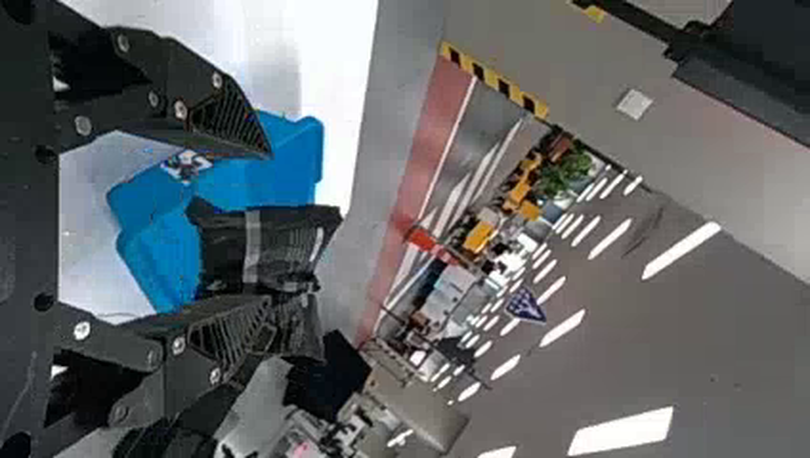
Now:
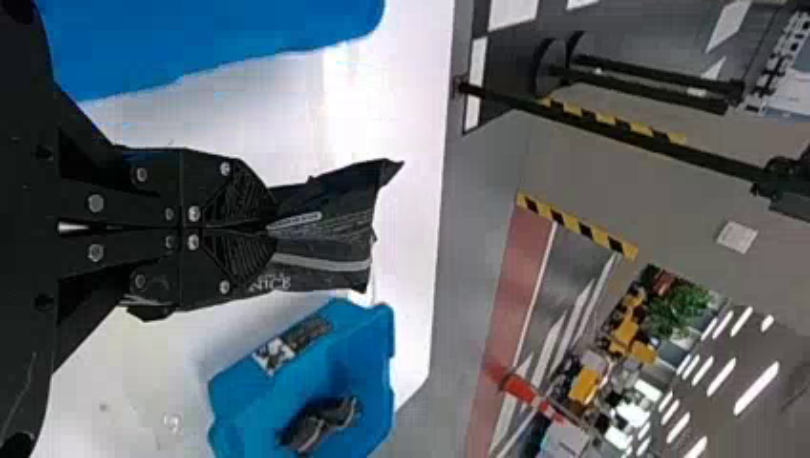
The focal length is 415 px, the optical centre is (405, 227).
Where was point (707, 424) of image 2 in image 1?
[568, 268]
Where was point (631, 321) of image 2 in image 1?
[525, 183]
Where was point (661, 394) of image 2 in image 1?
[537, 245]
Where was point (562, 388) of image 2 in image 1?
[459, 239]
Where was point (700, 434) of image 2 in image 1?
[560, 275]
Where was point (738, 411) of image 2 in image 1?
[592, 257]
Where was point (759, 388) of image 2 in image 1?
[611, 239]
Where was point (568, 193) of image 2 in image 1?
[492, 46]
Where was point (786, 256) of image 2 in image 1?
[667, 125]
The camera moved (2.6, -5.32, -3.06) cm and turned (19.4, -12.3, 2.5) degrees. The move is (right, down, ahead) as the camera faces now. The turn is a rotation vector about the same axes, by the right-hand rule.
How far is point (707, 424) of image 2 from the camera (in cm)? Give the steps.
In image 1: (568, 268)
Lens distortion: small
Without the rotation = (568, 268) rotated by (-19.4, 12.3, -2.5) degrees = (713, 426)
Shift in x = 713 - 707 = 6 px, too small to triangulate
Depth by eye: about 613.6 cm
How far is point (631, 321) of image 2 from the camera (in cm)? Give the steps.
In image 1: (525, 183)
Lens distortion: small
Without the rotation = (525, 183) rotated by (-19.4, 12.3, -2.5) degrees = (635, 321)
Shift in x = 635 - 631 = 4 px, too small to triangulate
Depth by eye: about 886.7 cm
